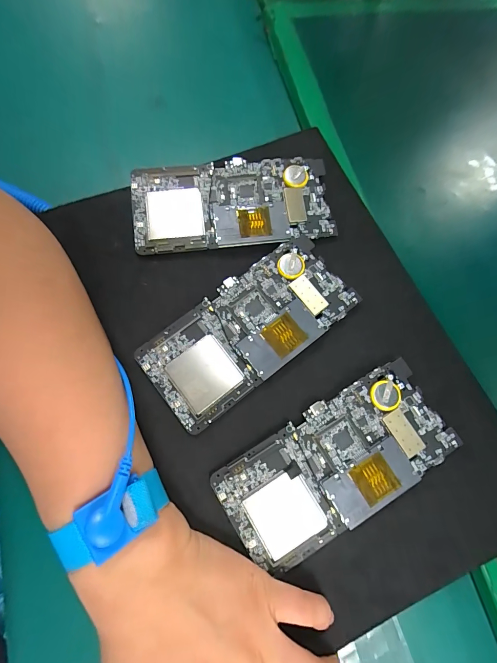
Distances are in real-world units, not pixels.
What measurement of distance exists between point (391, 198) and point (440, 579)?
74.5cm

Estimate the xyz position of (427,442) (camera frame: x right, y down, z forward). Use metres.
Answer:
(0.121, 0.075, 0.219)

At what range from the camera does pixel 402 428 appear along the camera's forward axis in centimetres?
21.7

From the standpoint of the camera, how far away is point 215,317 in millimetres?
237

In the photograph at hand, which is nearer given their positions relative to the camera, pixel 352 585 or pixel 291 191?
pixel 352 585

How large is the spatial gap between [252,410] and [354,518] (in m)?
0.092

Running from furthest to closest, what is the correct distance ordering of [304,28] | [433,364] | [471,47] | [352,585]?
1. [471,47]
2. [304,28]
3. [433,364]
4. [352,585]

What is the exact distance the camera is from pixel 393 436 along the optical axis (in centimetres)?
21.8

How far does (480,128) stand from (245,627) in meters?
0.859

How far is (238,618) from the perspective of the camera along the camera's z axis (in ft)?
0.562

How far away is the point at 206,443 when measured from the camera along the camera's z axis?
0.726 feet

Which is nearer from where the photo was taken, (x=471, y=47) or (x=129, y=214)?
(x=129, y=214)

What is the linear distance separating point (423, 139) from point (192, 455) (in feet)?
2.377

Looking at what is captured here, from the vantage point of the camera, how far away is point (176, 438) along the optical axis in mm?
219

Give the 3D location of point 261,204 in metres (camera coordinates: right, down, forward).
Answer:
(0.010, -0.101, 0.256)

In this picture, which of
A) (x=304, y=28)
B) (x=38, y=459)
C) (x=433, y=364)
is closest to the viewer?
(x=38, y=459)

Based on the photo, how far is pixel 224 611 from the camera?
17.0cm

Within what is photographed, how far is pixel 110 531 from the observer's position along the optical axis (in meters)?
0.152

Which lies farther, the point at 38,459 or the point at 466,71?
the point at 466,71

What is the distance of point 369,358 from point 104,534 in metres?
0.196

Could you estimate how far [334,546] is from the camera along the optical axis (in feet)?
0.686

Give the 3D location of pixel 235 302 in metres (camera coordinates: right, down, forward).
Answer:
(-0.009, -0.022, 0.238)

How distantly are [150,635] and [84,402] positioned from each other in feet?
0.386
